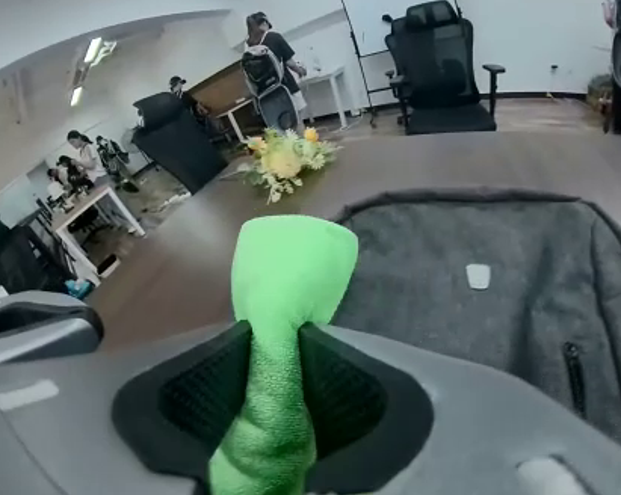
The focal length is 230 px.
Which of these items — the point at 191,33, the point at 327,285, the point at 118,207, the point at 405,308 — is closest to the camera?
the point at 327,285

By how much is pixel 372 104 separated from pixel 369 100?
0.181 metres

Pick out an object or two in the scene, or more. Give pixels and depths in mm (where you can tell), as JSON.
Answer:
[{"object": "small pale badge", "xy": [481, 276], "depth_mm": 172}, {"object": "fuzzy bright-green cloth", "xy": [280, 289], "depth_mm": 108}, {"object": "grey woven-fabric backpack", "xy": [519, 289]}]

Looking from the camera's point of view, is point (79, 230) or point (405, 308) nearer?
point (405, 308)

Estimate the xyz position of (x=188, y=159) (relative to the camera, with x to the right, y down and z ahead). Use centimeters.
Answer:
(-64.9, -46.1, 104.0)

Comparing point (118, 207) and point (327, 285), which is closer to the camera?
point (327, 285)

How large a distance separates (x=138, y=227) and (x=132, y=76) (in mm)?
4142

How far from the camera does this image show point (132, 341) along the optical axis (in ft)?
0.860

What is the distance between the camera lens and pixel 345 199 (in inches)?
14.15

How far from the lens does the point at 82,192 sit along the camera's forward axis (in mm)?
1939

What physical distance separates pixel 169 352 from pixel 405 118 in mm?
1643

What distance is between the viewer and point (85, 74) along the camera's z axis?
2233mm

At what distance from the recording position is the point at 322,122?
306.8 centimetres

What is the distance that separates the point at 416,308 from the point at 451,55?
1712 millimetres

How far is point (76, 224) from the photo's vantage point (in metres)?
2.582

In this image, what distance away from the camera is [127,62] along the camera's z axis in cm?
293.9

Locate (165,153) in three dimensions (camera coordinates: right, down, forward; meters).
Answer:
(-0.716, -0.455, 0.923)

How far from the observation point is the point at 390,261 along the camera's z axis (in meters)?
0.213
